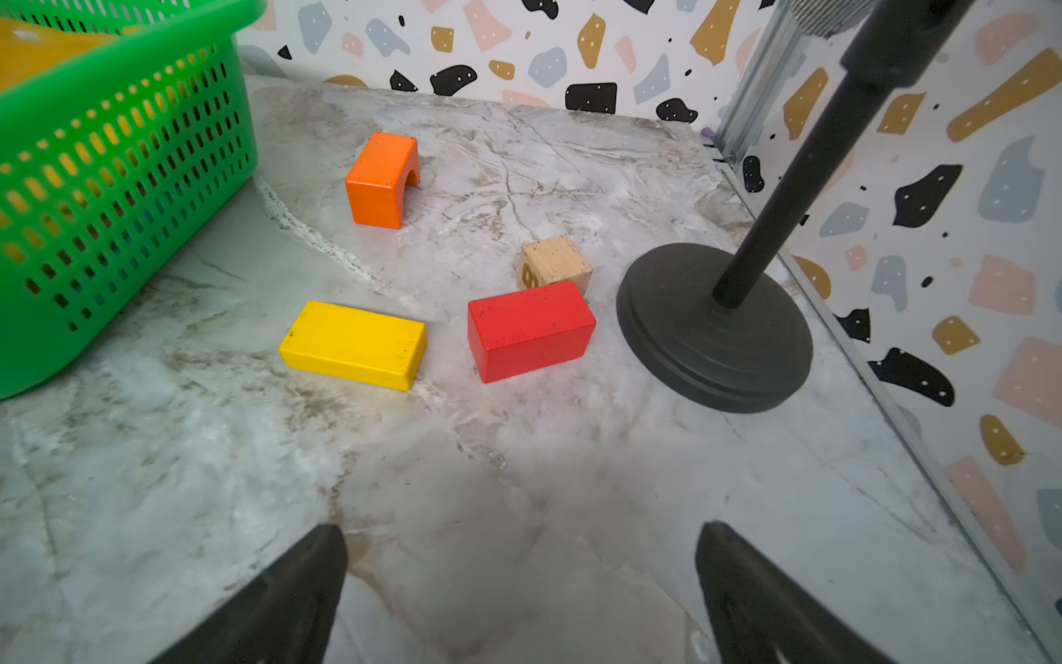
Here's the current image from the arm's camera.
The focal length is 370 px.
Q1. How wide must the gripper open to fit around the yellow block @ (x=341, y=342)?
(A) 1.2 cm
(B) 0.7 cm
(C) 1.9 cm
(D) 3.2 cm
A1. D

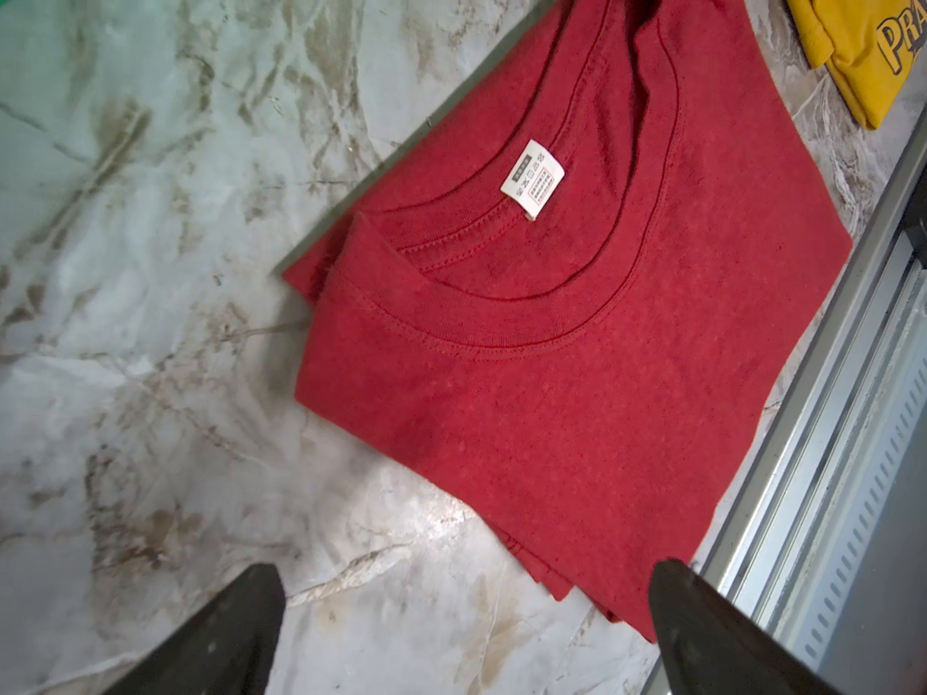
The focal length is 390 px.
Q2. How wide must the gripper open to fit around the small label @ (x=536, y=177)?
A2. 2.0 cm

